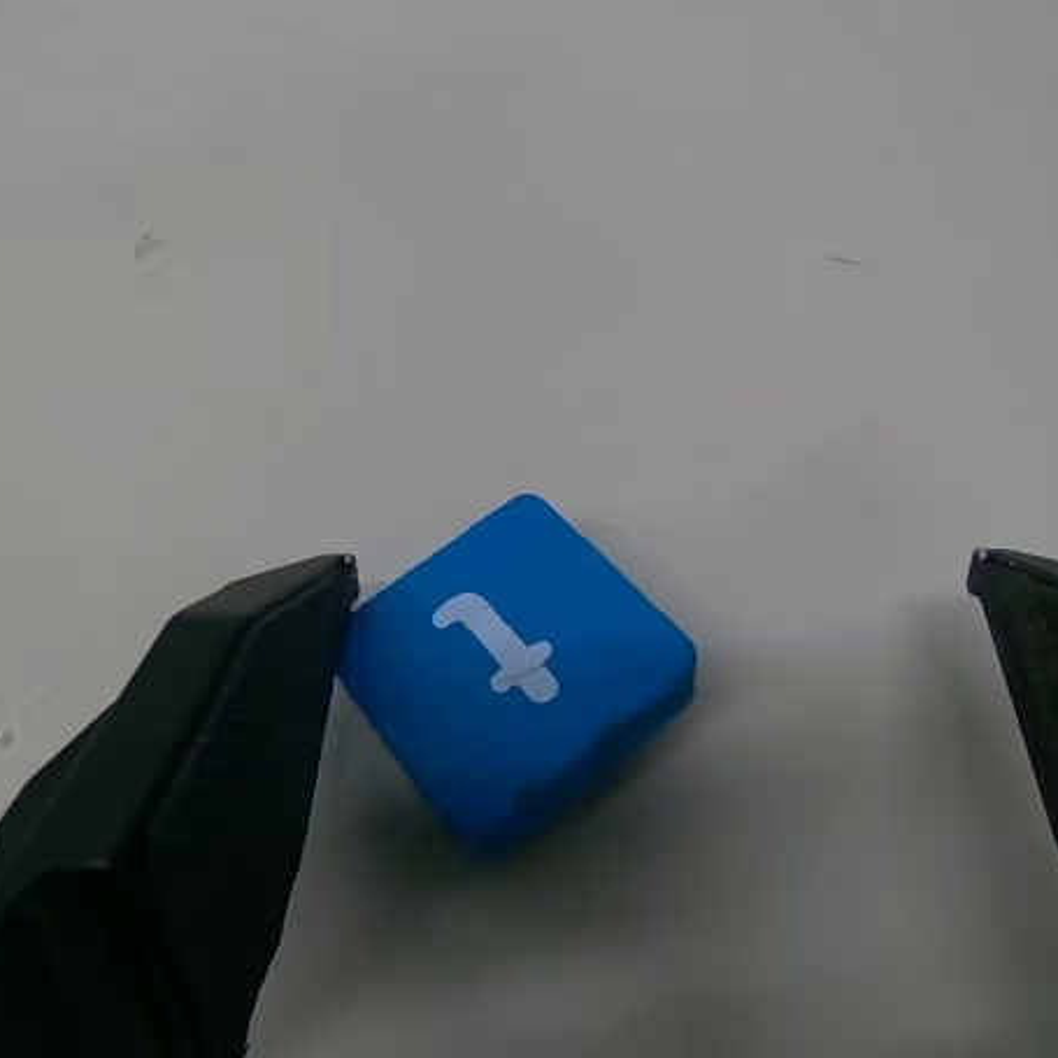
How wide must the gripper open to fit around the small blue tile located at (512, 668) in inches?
I'd put it at 1.2 inches.
